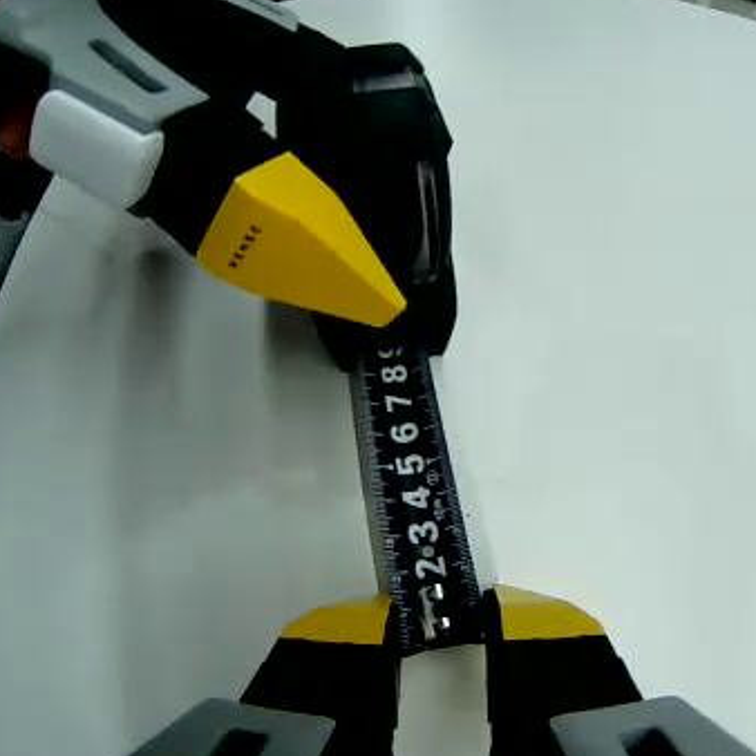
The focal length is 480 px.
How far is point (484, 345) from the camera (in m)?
0.165
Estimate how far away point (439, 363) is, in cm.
16.1
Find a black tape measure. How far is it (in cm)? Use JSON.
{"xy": [410, 490], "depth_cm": 12.1}
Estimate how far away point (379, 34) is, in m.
0.292
